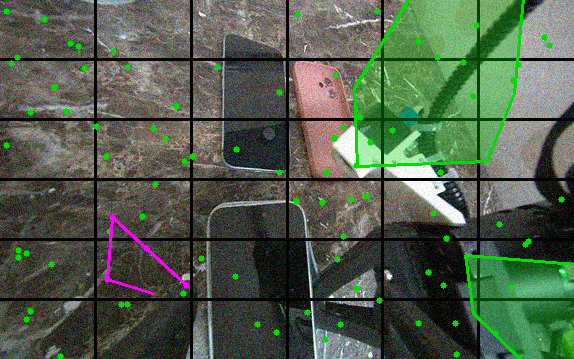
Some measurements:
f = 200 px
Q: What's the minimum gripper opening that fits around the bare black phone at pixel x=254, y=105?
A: 72 mm
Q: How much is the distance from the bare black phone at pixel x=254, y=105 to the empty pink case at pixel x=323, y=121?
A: 93 mm
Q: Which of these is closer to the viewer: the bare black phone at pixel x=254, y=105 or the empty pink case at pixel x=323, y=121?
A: the bare black phone
